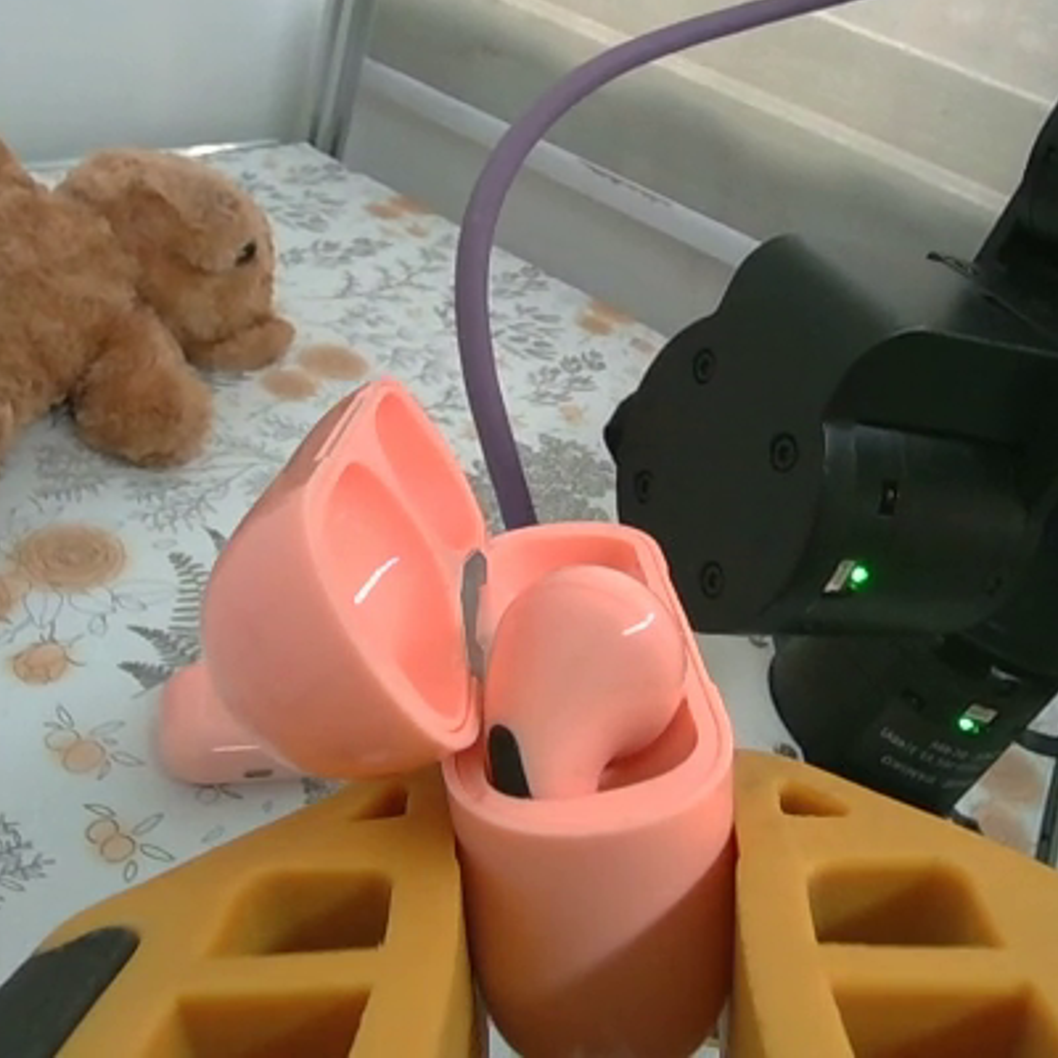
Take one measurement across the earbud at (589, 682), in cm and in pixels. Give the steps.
Real span: about 1.4 cm
Opposite edges: (488, 682), (683, 682)
Span in the image = 683 - 488 = 195 px
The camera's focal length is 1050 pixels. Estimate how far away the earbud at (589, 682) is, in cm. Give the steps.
Distance = focal length * real span / span in the image = 1050 * 1.4 / 195 = 7.5 cm
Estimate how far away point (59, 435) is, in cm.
46.5
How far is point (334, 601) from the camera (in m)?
0.064
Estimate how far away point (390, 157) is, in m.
0.985
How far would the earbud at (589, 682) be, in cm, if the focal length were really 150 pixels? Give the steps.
Distance = focal length * real span / span in the image = 150 * 1.4 / 195 = 1.1 cm
